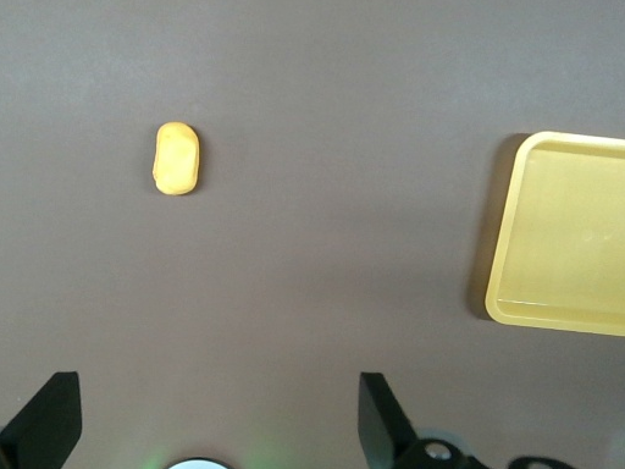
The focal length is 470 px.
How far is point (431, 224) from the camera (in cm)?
65.0
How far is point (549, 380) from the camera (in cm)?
68.6
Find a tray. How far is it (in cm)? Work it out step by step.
Location: (565, 257)
Opposite edges: (559, 329), (579, 136)
Size in pixels = √((579 − 559)² + (329 − 136)²) = 194 px
Real size ≈ 26.2 cm
Distance = focal length × real size / size in pixels = 470 × 26.2 / 194 = 63.5 cm
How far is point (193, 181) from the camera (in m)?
0.613
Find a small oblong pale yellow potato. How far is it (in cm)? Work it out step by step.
Location: (177, 155)
Opposite edges: (173, 195), (179, 123)
Size in pixels = √((179 − 173)² + (195 − 123)²) = 72 px
Real size ≈ 9.2 cm
Distance = focal length × real size / size in pixels = 470 × 9.2 / 72 = 60.1 cm
